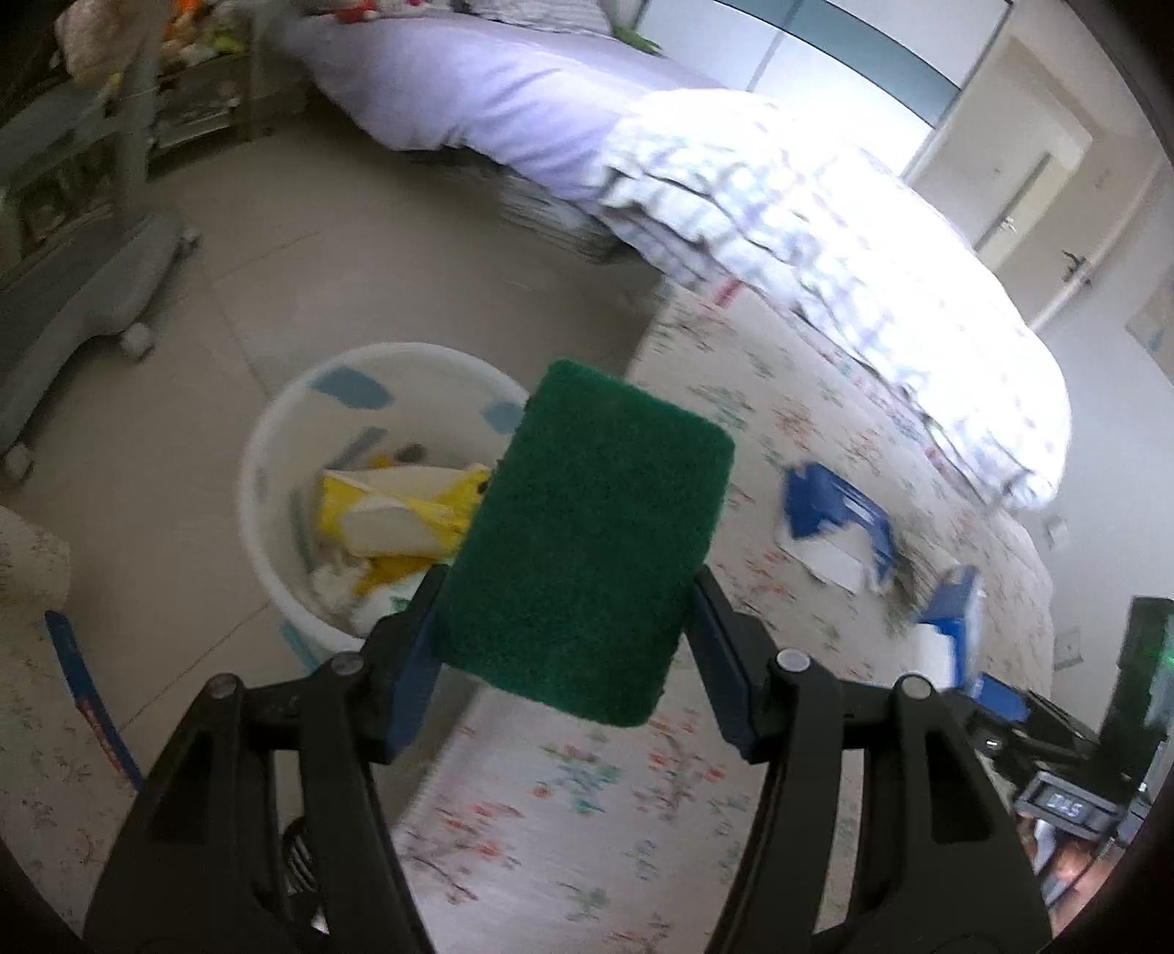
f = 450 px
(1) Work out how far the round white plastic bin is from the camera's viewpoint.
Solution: Around 28.2 cm.
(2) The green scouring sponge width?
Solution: That'd be about 5.3 cm.
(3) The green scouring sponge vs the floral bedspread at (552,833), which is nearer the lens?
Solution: The green scouring sponge is closer to the camera.
